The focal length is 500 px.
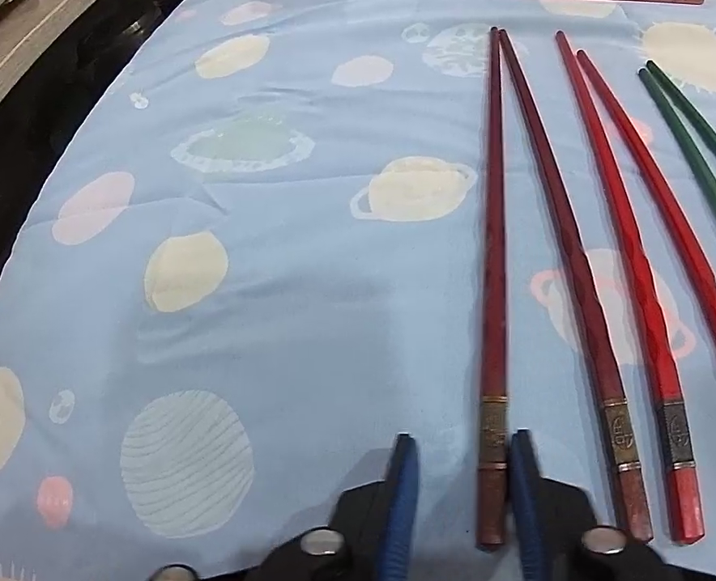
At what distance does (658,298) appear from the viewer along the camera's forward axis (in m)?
0.133

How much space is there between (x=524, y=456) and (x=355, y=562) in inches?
1.84

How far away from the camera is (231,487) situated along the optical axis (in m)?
0.131

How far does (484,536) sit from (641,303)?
83mm

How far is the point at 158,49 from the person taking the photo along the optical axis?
0.297 metres

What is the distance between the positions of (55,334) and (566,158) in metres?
0.213

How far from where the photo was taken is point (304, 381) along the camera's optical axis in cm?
14.4

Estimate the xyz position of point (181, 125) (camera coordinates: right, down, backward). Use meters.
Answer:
(-0.092, -0.083, -0.232)

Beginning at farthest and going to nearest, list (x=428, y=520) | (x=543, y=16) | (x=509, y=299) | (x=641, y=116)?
1. (x=543, y=16)
2. (x=641, y=116)
3. (x=509, y=299)
4. (x=428, y=520)

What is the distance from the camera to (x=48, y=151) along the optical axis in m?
0.573

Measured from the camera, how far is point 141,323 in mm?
169

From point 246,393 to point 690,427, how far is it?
12.9 cm

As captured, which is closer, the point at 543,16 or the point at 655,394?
the point at 655,394

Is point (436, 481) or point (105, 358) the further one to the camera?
point (105, 358)

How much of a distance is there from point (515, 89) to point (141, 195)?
17.2 centimetres

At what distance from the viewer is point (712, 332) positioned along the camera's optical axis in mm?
123

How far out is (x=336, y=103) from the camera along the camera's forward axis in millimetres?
214

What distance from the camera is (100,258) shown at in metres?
0.193

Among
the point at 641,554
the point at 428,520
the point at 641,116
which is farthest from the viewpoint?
the point at 641,116

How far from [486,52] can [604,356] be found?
166mm

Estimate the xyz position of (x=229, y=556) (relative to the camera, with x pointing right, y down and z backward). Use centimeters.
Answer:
(-3.9, 7.1, -12.0)

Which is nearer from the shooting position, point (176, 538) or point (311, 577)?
point (311, 577)

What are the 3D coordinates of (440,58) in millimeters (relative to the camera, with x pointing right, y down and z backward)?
(35, -113, -221)
